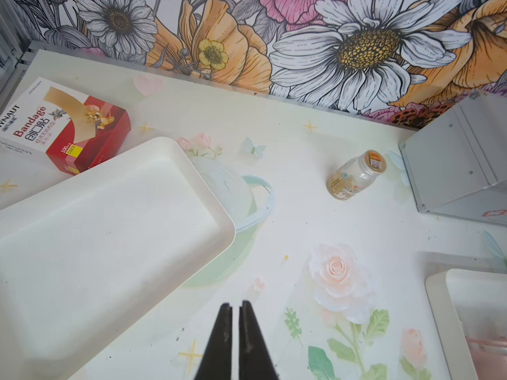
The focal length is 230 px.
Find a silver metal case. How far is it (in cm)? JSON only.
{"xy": [489, 159], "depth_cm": 35.9}
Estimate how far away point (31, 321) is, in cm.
25.4
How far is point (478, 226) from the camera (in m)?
0.49
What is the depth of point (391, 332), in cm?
34.9
